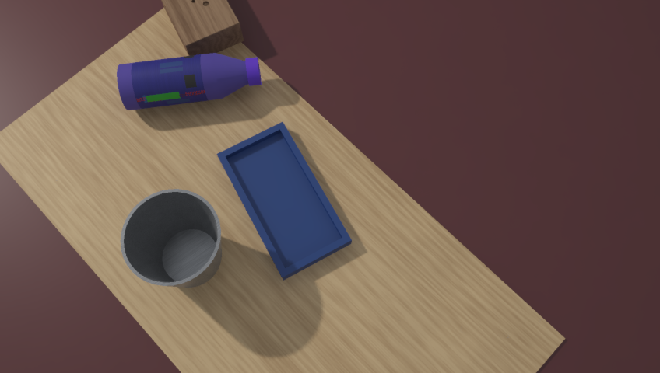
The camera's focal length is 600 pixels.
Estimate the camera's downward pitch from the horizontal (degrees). 70°
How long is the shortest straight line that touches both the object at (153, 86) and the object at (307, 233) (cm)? 4.9 centimetres
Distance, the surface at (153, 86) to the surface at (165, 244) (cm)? 16.6 centimetres
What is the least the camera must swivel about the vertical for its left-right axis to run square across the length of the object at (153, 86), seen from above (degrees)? 82°
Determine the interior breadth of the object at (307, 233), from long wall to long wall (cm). 6.5 centimetres
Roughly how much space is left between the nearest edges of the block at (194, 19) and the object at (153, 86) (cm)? 1.1 centimetres
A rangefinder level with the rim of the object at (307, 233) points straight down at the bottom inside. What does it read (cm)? 0.8 centimetres
